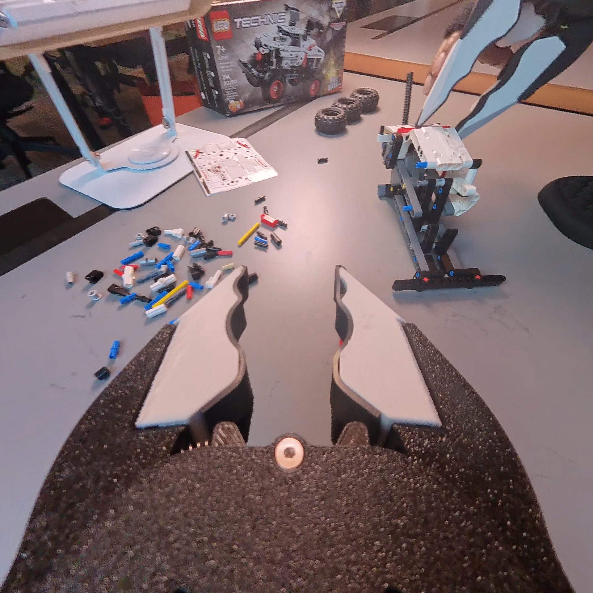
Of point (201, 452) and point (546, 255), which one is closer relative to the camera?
point (201, 452)

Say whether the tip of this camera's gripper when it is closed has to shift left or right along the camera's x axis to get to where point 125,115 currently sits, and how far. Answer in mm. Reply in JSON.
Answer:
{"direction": "left", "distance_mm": 1457}

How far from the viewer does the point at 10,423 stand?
0.180 metres

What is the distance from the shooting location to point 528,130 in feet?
1.385

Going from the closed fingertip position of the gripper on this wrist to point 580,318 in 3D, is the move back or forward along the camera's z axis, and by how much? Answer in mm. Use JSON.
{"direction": "forward", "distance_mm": 66}

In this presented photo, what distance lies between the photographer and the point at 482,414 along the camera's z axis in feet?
0.210

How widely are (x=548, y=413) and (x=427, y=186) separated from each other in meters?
0.205

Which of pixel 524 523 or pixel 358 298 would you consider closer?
pixel 524 523

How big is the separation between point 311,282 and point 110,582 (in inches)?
8.79

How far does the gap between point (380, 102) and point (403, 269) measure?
45.1 centimetres

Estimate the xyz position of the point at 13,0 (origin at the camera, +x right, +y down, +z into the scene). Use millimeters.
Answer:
(-227, -237, 199)

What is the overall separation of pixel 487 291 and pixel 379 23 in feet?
3.379

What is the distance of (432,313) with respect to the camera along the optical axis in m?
0.226

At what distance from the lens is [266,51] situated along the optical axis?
0.435 metres

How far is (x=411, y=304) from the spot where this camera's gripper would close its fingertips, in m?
0.135

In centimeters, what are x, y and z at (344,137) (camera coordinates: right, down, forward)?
(8.3, -27.2, 42.6)

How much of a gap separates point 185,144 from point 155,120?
199.4 cm

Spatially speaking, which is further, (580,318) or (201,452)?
(580,318)

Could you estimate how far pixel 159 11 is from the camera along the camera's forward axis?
279 mm

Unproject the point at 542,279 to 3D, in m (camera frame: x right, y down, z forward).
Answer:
(0.241, -0.017, 0.244)

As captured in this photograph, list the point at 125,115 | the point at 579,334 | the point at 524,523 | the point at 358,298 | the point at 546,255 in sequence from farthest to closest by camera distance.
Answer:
the point at 125,115, the point at 546,255, the point at 579,334, the point at 358,298, the point at 524,523

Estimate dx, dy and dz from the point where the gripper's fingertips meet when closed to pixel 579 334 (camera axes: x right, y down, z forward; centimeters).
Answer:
(23.9, 4.6, 5.8)

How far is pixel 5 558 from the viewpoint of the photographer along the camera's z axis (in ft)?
0.459

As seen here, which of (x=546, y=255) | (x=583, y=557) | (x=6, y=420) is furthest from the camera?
(x=546, y=255)

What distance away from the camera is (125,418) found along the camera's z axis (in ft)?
0.204

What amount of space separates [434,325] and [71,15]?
0.424 metres

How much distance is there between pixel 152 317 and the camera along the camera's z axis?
230 millimetres
